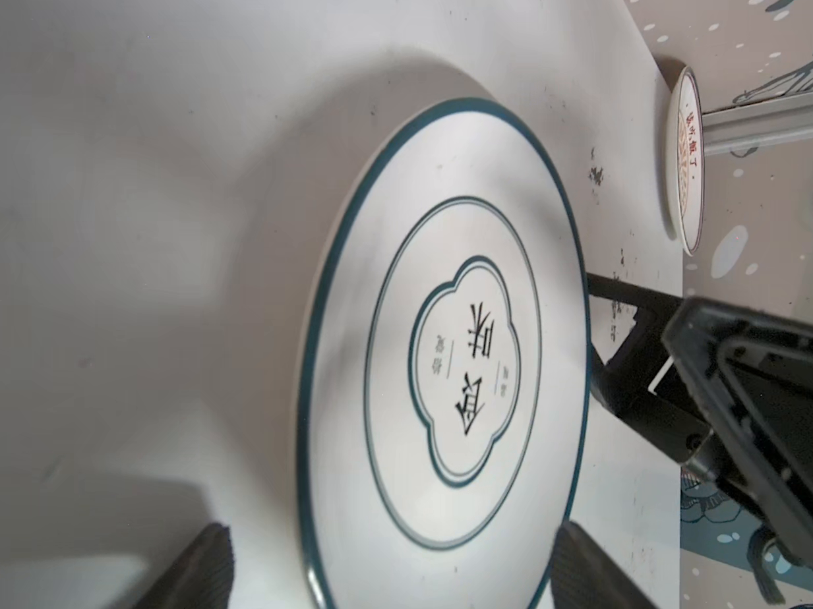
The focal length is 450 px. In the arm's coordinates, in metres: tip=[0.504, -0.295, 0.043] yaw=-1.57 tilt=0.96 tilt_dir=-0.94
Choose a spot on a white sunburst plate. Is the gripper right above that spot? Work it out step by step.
White sunburst plate: pixel (445, 345)
Spot straight below the gripper: (308, 512)
Gap right in the image ≈ 0.058 m
Gap up in the image ≈ 0.035 m
Image right, in the arm's axes = (cos(yaw), sin(yaw)) = (cos(-1.57), sin(-1.57)) = (0.001, -1.000)
Image up, in the arm's axes = (-sin(yaw), cos(yaw)) = (1.000, 0.001)
Move = gap right × image right + gap up × image up = 0.058 × (0.001, -1.000) + 0.035 × (1.000, 0.001) = (0.035, -0.058) m
New position = tip + move = (0.504, -0.295) + (0.035, -0.058) = (0.539, -0.353) m
Distance to move = √(0.035² + (-0.058)²) = 0.068 m
Lined up (within 0.02 m)? 0.068 ≥ 0.02, so no
